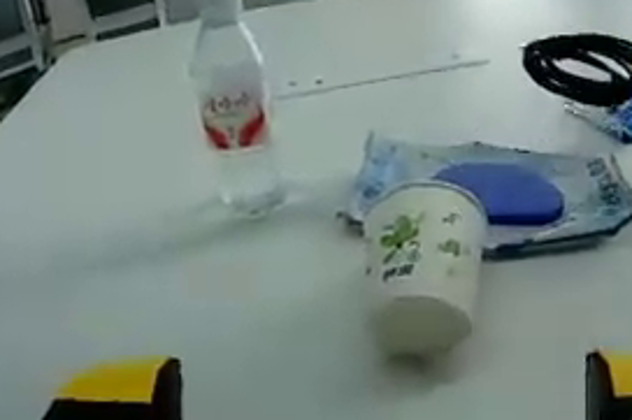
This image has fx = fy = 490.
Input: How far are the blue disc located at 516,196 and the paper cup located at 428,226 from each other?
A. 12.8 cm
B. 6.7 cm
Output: A.
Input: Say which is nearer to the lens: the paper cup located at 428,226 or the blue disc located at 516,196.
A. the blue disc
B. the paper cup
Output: B.
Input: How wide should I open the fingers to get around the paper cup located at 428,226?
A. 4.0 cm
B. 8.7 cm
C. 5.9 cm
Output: C.
